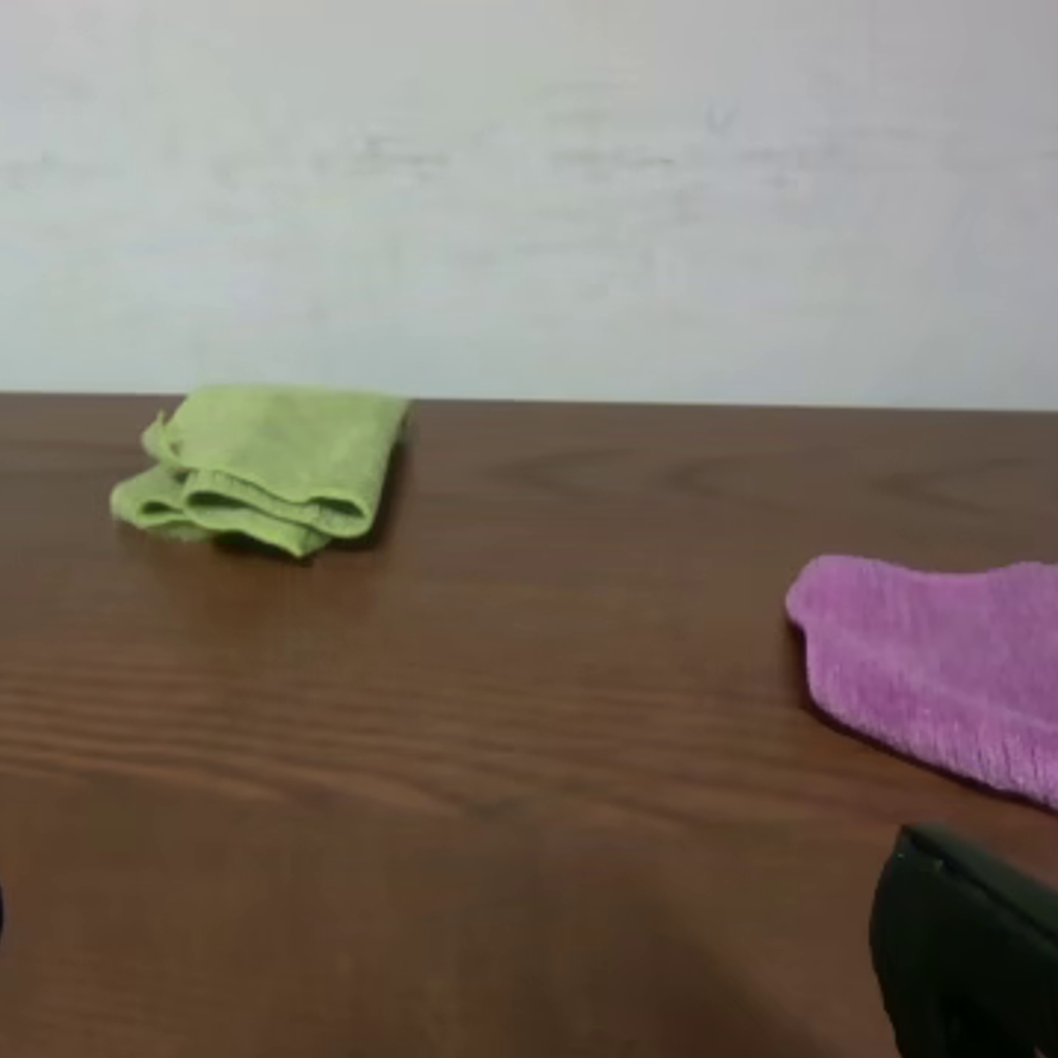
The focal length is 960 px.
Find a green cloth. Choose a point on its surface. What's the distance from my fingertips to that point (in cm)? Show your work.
Where the fingertips would meet: pixel (417, 874), depth ~ 9.5 cm
Green cloth: pixel (264, 474), depth ~ 46.4 cm
Forward = object depth - fingertip depth = 46.4 - 9.5 = 36.9 cm
Right of the fingertips ~ -7.8 cm
Down from the fingertips ~ -6.3 cm
Total distance = sqrt(forward**2 + right**2 + down**2) = sqrt(36.9**2 + (-7.8)**2 + (-6.3)**2) = 38.2 cm
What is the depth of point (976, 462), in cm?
52.6
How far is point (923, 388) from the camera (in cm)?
60.9
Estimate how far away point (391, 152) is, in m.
0.588
